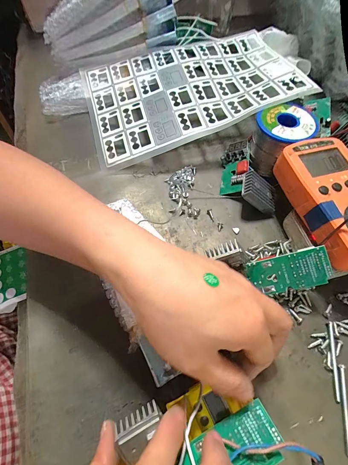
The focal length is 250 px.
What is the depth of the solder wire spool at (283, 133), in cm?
30.0
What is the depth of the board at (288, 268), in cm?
22.6
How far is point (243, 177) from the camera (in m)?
0.278
